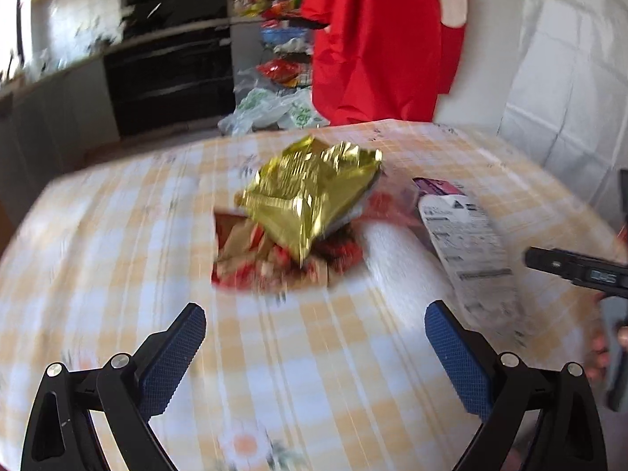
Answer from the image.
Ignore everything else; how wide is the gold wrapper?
About 106 mm.

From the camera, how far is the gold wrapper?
About 224 mm.

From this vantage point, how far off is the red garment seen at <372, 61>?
About 474 mm.

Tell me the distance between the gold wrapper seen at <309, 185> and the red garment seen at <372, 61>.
About 410 mm.

